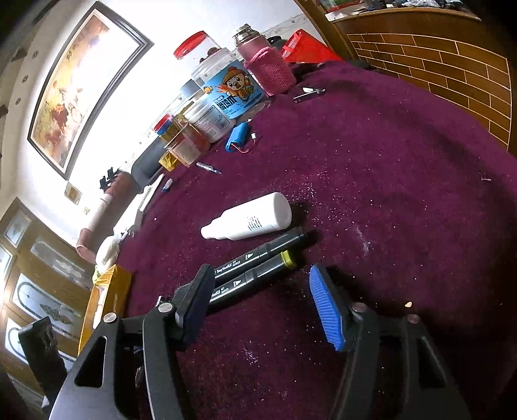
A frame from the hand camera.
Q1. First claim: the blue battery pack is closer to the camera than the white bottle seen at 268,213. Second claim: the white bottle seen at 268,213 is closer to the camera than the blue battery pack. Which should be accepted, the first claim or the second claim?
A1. the second claim

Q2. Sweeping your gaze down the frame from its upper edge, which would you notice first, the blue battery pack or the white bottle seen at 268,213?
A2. the blue battery pack

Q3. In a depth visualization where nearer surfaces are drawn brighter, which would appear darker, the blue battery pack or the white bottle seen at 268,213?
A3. the blue battery pack

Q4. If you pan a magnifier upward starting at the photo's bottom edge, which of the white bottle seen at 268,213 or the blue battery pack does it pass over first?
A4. the white bottle

